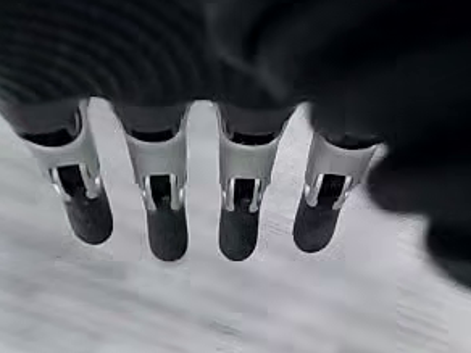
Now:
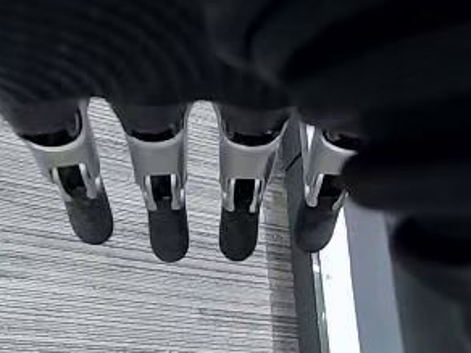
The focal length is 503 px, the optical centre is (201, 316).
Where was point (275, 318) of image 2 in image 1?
out of view
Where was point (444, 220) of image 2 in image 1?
on the gripper
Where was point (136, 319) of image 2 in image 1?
[375, 232]
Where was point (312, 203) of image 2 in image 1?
on the gripper
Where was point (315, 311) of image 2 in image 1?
out of view
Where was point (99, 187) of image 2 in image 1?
on the gripper
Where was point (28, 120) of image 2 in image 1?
on the gripper
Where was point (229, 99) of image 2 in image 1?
on the gripper
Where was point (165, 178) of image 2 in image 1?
on the gripper
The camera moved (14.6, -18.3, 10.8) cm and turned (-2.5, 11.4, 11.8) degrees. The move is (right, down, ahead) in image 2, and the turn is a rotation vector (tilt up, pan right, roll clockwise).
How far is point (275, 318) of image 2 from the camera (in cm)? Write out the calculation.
Same point in image 1: out of view, so can't triangulate
Depth ~ 68.1 cm
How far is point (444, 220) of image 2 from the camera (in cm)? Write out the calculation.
Same point in image 1: it moves with the camera, so can't triangulate
Depth ~ 6.4 cm
